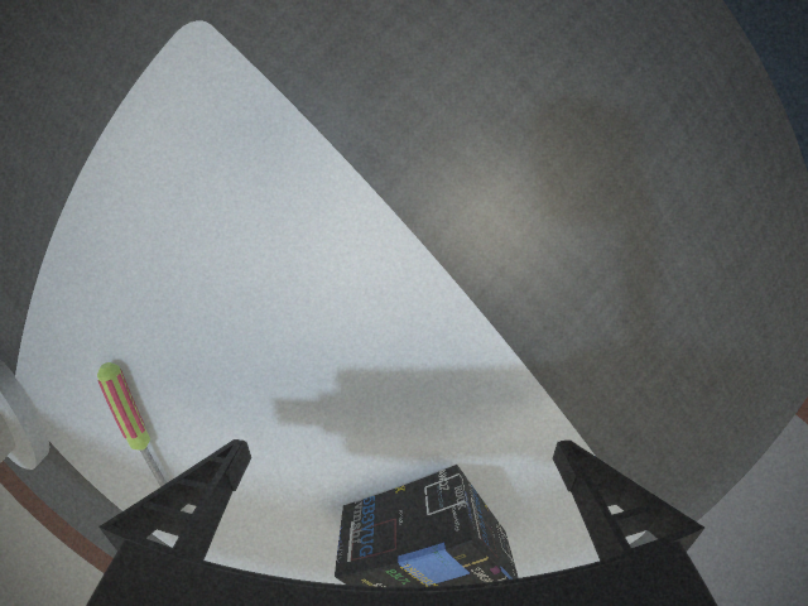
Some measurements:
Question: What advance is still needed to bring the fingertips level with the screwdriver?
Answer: Approximately 1.7cm

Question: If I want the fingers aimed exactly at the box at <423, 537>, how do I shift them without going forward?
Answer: 0.8cm right; 4.2cm down

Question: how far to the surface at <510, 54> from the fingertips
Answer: Approximately 13.7cm

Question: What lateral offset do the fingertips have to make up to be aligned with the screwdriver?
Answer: 12.7cm left

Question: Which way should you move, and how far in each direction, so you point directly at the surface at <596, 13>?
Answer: 7.1cm right; 15.4cm up

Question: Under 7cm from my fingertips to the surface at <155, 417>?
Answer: No

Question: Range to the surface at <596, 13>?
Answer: Approximately 8.6cm

